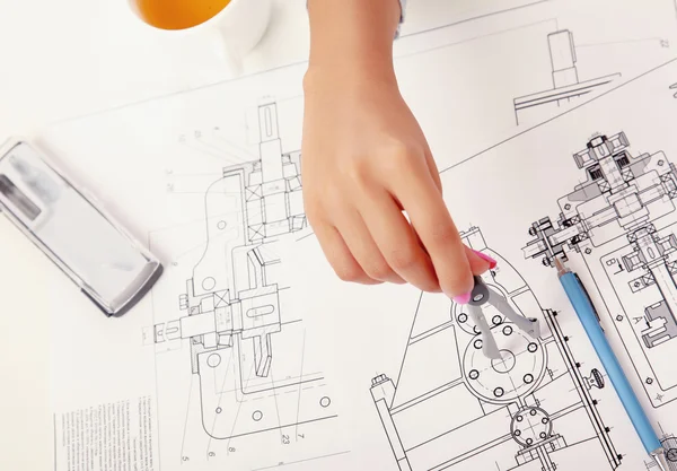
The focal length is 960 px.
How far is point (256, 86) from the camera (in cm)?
73.2
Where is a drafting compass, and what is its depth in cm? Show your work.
Location: (503, 308)
Opposite edges: (472, 291), (534, 338)
Span in the image = √((534 − 472)² + (338 − 291)²) = 78 px
Real span ≈ 5.0 cm
Depth = focal length × real span ÷ span in the image = 960 × 5.0 ÷ 78 = 61.5 cm
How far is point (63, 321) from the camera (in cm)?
71.9
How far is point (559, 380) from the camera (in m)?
0.64
